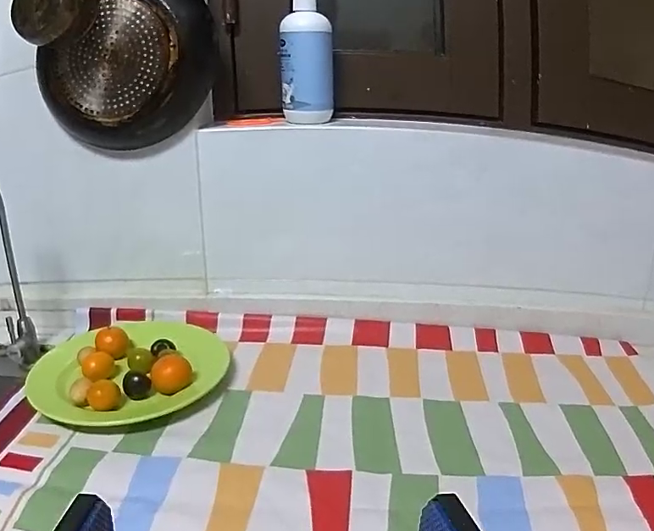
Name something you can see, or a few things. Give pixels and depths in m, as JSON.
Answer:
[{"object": "plate", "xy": [208, 383], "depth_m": 0.480}]

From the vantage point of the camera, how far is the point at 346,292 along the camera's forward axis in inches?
24.89

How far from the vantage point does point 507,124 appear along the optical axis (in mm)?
631

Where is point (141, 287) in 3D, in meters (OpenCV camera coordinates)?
(-0.237, 0.024, 0.642)

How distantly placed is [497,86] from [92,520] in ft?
2.15

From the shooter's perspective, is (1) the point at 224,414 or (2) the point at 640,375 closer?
(1) the point at 224,414

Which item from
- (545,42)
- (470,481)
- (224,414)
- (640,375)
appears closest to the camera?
(470,481)

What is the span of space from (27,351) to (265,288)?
0.31 m

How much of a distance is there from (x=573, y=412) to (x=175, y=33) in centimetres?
56.2

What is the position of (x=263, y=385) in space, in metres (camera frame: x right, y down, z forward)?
(-0.062, 0.120, 0.509)

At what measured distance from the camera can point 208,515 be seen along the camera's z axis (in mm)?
333

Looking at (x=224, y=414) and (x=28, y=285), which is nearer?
(x=224, y=414)

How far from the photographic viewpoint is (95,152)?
0.59 metres

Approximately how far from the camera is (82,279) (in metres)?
0.65

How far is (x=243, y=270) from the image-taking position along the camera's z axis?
0.63m

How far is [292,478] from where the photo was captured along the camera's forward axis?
0.38 meters

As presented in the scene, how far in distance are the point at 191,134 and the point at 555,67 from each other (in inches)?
18.30

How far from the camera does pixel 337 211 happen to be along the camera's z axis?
60.8 centimetres
